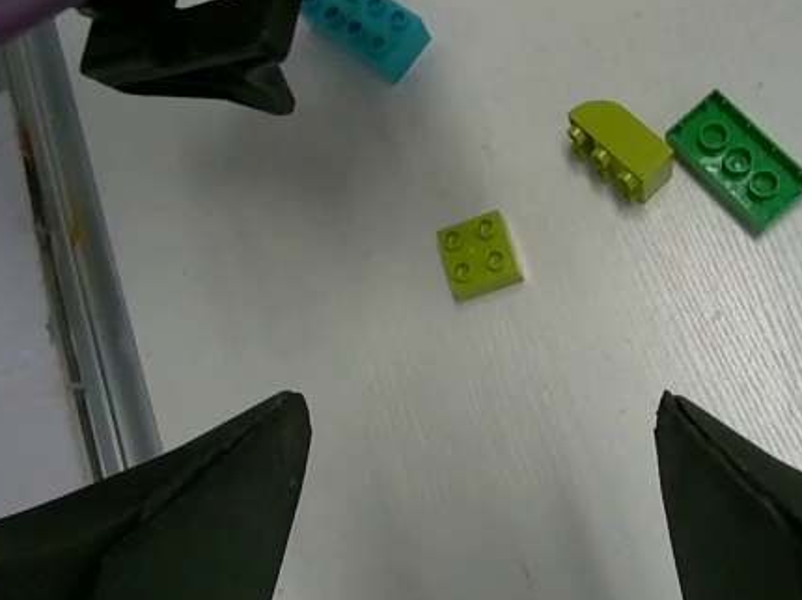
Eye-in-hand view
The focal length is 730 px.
Is a right pan the correct fix for the green lego seen at <732, 157> being off-centre?
=> yes
Would a small move of the gripper to the camera's left take it farther from the green lego seen at <732, 157>?
=> yes
